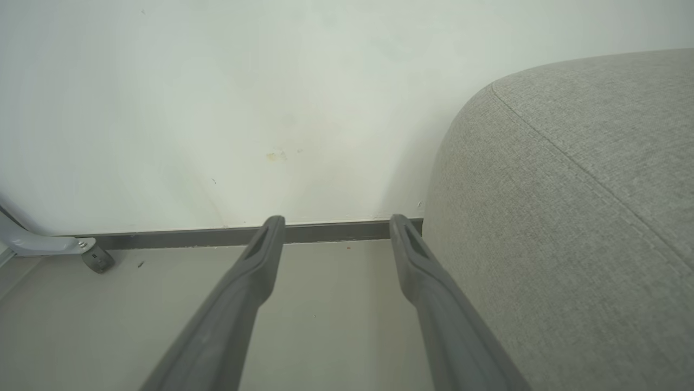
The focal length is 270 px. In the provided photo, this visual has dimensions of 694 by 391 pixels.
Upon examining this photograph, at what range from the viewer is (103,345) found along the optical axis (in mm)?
433

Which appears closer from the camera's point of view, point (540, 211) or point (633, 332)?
point (633, 332)

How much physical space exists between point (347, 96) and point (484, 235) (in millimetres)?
262

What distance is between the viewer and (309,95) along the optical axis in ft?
1.20

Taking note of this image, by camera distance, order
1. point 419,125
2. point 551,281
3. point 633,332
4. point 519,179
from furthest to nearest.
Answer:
point 419,125
point 519,179
point 551,281
point 633,332

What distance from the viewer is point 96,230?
1.876 feet

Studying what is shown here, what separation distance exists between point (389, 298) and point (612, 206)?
0.36 m

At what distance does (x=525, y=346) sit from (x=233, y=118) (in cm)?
42.6

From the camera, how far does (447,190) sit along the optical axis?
0.927 ft

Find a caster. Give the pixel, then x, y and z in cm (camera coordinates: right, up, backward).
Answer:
[98,260], at (-52.8, -9.4, -54.0)

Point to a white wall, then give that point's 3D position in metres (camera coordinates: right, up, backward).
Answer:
(217, 108), at (-0.190, 0.156, -0.382)

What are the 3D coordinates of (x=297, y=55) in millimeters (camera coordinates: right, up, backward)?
(-63, 203, -333)

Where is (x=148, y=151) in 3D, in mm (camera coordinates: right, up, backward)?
(-333, 109, -435)

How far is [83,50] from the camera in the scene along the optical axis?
0.33 m

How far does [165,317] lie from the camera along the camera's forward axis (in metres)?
0.46

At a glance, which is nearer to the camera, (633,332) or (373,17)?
(633,332)

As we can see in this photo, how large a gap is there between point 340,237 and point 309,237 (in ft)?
0.21

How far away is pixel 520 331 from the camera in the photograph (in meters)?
0.15

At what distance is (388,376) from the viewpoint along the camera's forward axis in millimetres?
360
